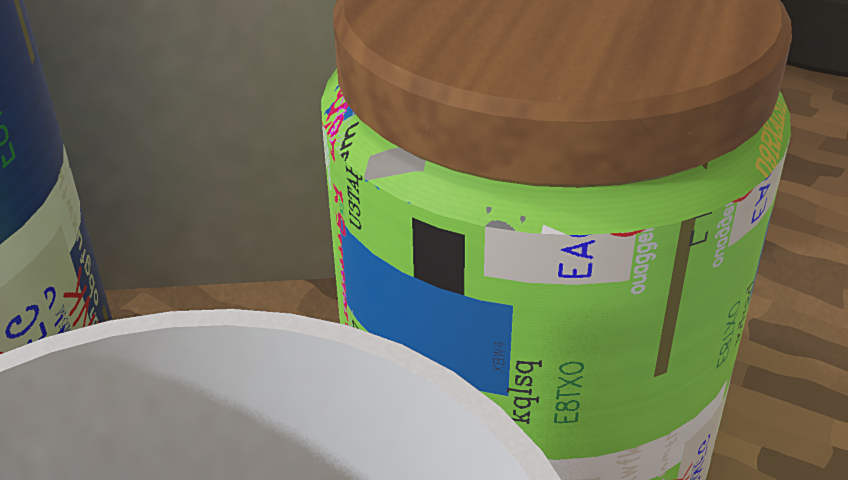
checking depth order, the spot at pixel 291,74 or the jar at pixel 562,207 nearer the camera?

jar at pixel 562,207

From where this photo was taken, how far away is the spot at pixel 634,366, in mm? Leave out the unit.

171

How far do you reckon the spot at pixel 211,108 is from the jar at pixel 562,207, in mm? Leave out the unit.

134

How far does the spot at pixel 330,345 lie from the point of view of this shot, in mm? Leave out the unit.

121

